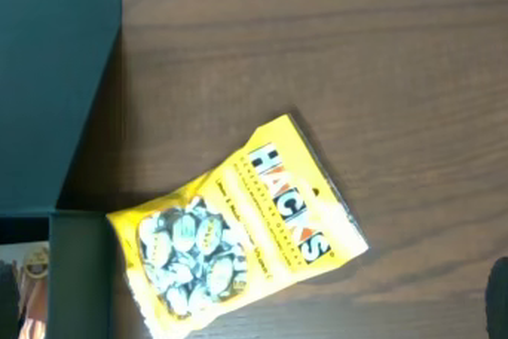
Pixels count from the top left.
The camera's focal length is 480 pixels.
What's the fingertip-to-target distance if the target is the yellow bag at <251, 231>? 25.2 cm.
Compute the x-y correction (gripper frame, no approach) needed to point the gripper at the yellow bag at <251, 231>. Right by 0.3 cm, down by 14.3 cm.
